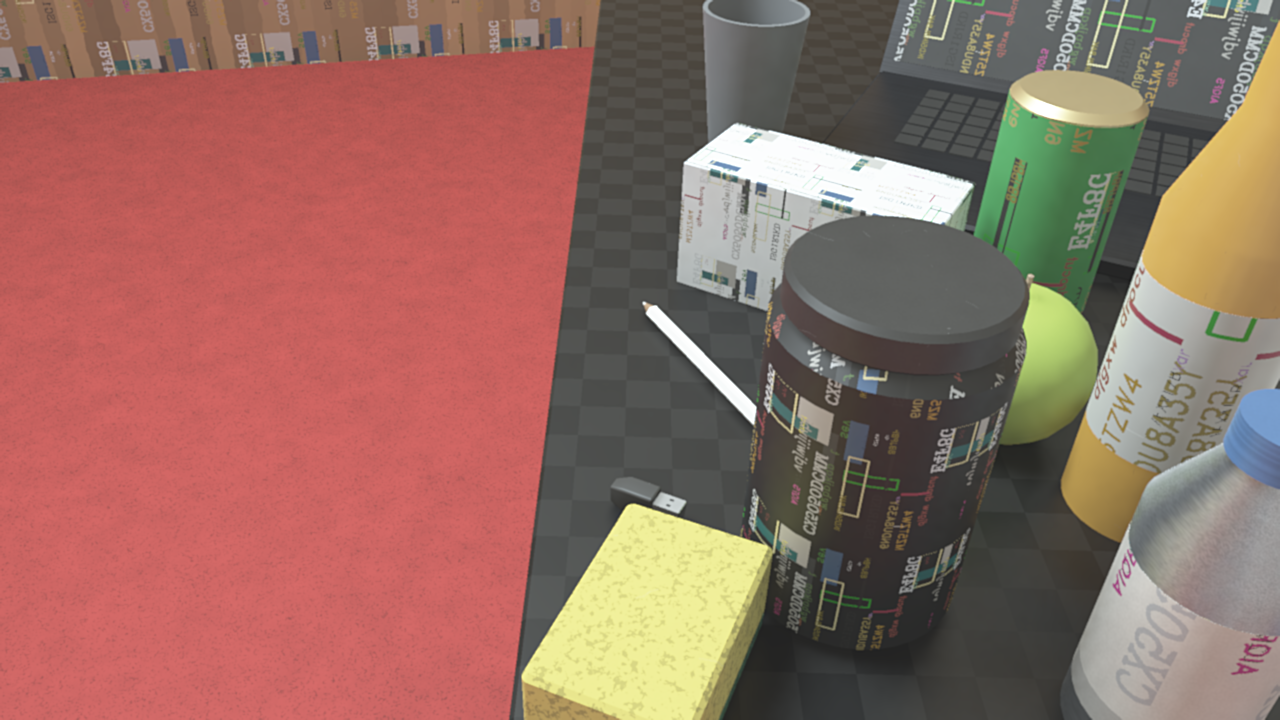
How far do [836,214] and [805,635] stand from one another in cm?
22.3

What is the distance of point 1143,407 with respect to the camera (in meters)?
0.402

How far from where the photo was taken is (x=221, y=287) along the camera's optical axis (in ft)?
7.221

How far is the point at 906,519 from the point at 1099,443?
0.134 m

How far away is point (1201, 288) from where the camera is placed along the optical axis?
14.49 inches

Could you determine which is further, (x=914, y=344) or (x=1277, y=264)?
(x=1277, y=264)

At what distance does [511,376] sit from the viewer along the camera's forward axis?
6.492ft

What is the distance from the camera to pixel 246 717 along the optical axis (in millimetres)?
1362

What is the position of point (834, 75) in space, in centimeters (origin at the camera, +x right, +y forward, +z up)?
(16.1, 86.6, 23.6)

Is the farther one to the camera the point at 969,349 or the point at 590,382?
the point at 590,382

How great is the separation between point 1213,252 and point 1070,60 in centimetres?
49.3

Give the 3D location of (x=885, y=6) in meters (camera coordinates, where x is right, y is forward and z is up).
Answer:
(0.240, 1.023, 0.346)

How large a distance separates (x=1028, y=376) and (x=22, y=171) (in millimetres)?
2798

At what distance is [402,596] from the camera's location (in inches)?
60.43

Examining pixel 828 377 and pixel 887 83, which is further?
pixel 887 83

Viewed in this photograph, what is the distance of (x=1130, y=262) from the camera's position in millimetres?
603

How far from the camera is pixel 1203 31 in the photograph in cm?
76.5
